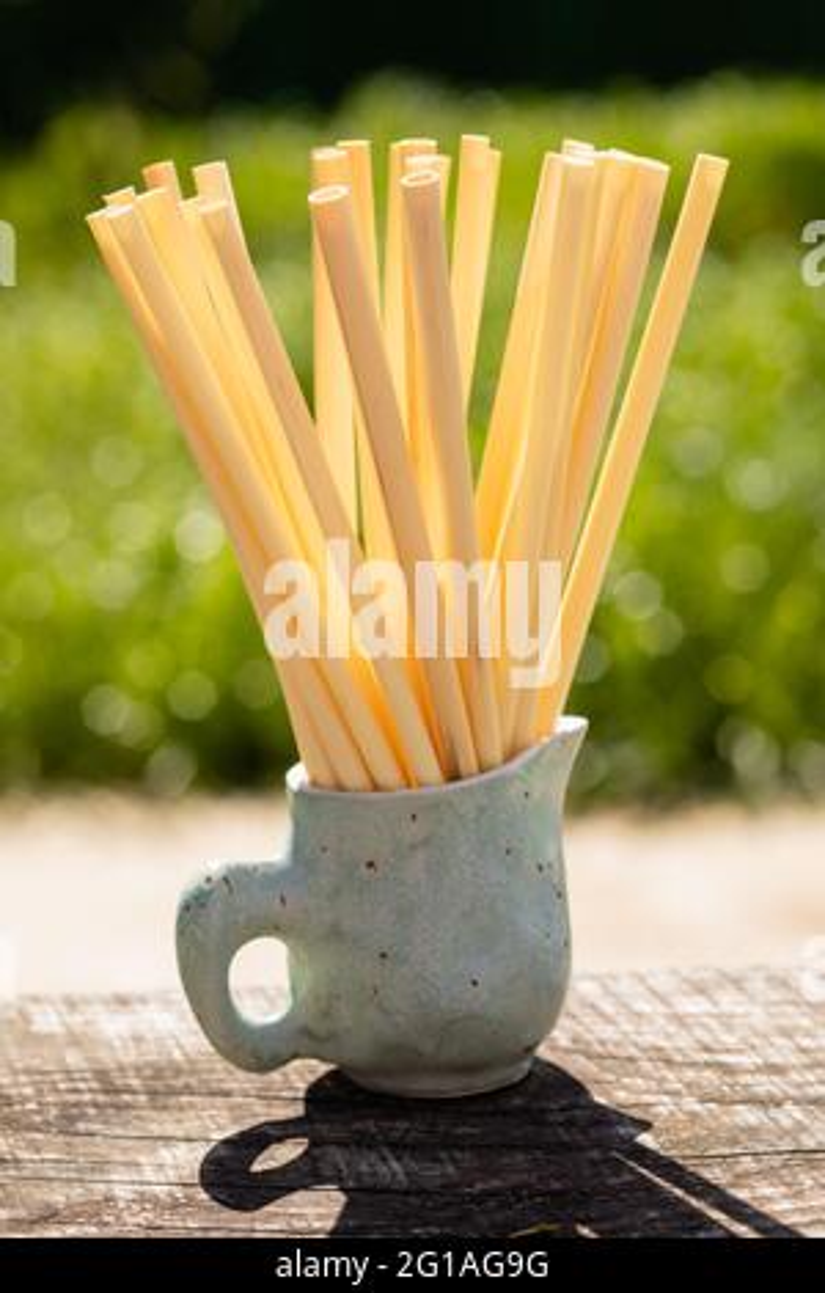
From this photo, how wide is the light blue ceramic mug at (400, 931) in centimeters? Number only. Answer: 9.2
From where this photo was taken, how far away is the light blue ceramic mug at (400, 931) in centimeters? Number only. Answer: 83.6
Camera distance of the drinking straw at (446, 430) in centimeters? Number only. Answer: 79.9
